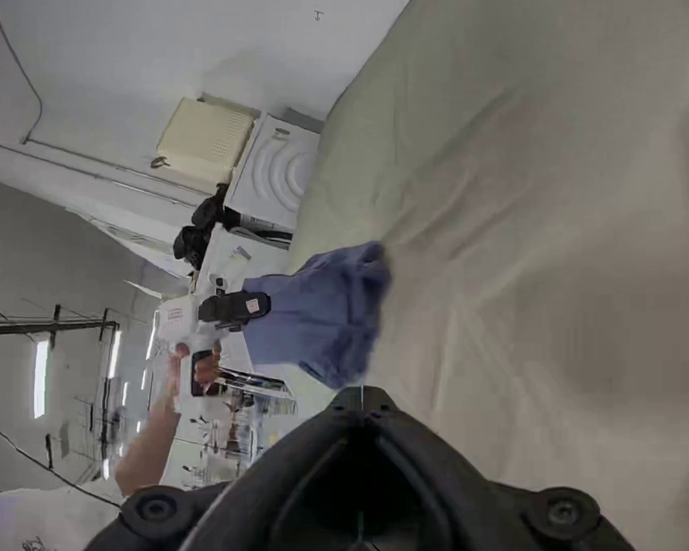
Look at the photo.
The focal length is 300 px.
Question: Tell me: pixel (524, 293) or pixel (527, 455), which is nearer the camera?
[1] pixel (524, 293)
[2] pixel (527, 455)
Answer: [2]

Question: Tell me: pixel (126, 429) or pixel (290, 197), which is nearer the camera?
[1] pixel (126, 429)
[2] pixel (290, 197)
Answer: [2]

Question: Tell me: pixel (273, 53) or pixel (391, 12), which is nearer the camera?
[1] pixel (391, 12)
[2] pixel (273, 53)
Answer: [1]

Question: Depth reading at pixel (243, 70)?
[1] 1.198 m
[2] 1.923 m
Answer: [1]

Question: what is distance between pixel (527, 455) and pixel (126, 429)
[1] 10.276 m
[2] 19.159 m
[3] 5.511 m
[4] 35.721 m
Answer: [3]

